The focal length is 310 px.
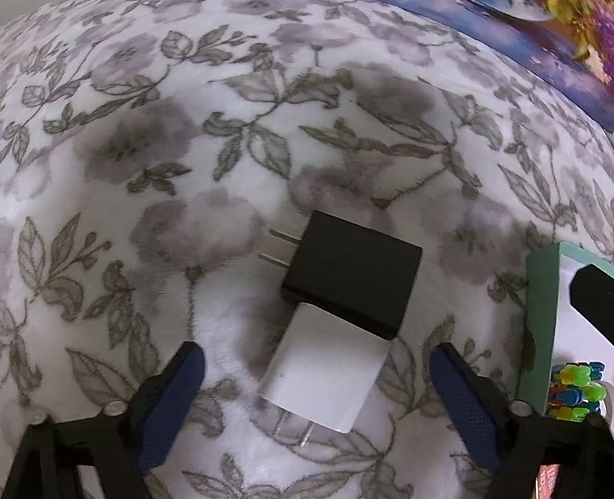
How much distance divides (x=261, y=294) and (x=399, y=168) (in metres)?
0.102

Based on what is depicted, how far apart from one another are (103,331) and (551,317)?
9.27 inches

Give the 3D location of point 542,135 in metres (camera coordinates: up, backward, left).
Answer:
(0.108, -0.204, -0.214)

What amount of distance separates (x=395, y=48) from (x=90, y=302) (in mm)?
277

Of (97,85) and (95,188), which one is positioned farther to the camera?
(97,85)

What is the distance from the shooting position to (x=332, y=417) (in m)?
0.104

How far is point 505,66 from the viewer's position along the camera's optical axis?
23.2 cm

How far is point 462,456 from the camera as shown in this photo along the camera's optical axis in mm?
124

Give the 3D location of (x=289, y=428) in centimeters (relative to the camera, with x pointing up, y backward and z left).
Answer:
(-8.1, -12.2, 0.9)

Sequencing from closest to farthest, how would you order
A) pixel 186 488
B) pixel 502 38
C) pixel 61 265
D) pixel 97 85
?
1. pixel 186 488
2. pixel 61 265
3. pixel 97 85
4. pixel 502 38

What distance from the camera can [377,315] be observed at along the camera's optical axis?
0.375ft

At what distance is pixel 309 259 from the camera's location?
0.398 feet

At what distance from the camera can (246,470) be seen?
0.113 m

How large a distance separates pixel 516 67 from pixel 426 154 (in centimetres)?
22.5

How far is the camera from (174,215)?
0.145 metres

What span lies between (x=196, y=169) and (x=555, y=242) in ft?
0.811

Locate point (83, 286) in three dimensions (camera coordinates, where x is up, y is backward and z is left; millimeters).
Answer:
(-18, -129, 118)

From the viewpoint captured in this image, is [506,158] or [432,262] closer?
[432,262]

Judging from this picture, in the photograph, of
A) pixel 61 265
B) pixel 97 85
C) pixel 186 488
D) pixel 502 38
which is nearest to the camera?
pixel 186 488

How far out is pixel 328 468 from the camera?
4.64 inches

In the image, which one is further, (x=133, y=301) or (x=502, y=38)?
(x=502, y=38)

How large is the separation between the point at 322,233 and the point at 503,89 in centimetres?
24.6

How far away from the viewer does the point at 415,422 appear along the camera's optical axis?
128 mm
